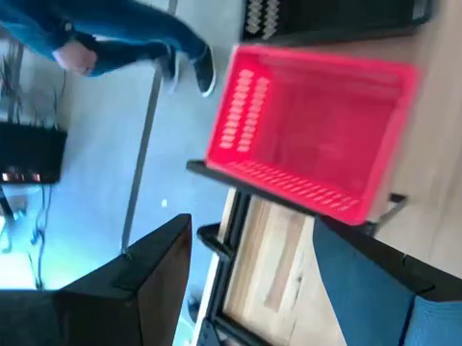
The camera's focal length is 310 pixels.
Right now, the red basket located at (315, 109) is 215 millimetres from the gripper tips.
